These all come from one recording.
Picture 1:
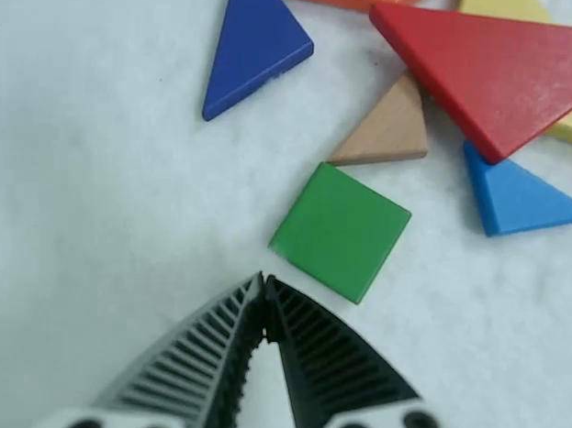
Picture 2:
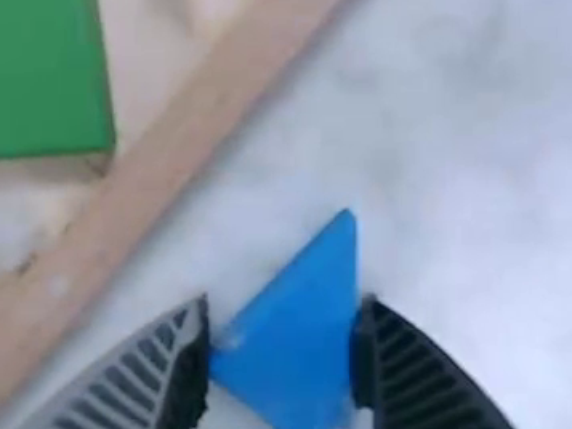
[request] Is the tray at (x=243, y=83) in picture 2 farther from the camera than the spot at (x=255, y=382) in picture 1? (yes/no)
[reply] no
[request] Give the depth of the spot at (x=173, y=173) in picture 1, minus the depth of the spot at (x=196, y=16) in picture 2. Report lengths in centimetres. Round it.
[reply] 4 cm
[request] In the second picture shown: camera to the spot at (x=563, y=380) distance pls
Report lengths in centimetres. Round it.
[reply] approximately 12 cm
